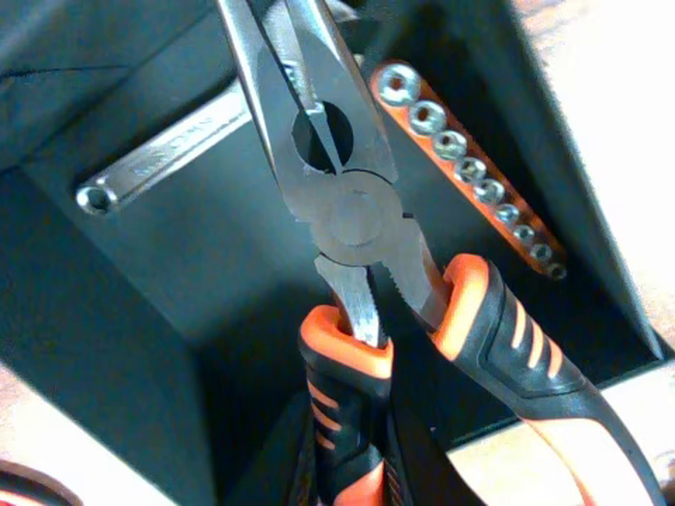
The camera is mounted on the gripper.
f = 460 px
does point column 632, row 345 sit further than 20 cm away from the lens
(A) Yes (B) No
B
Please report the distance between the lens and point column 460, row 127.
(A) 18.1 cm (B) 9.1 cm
A
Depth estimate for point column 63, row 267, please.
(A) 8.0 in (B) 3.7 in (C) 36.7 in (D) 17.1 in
A
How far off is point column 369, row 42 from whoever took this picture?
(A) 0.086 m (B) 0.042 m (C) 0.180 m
C
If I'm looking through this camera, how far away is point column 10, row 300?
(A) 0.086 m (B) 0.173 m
B
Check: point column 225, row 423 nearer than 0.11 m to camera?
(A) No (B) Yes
A
